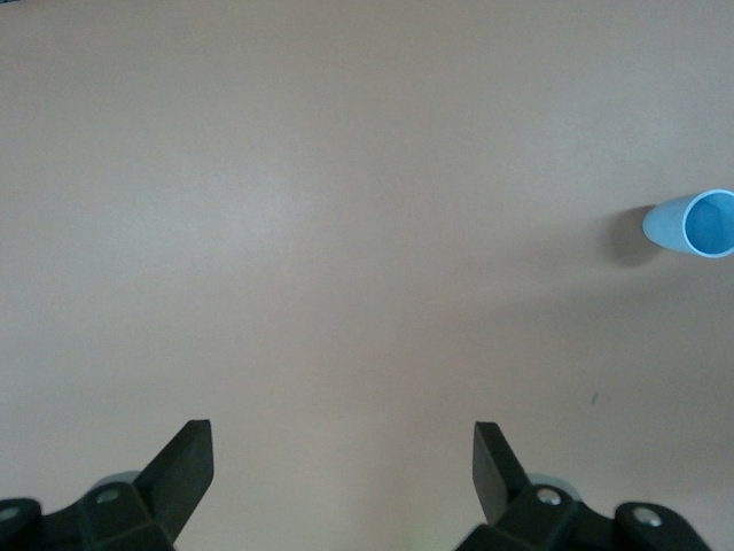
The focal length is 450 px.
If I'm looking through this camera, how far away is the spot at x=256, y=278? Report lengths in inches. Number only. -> 25.1
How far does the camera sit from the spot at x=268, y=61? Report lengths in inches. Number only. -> 23.5
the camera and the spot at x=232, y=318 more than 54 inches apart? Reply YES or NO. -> NO.
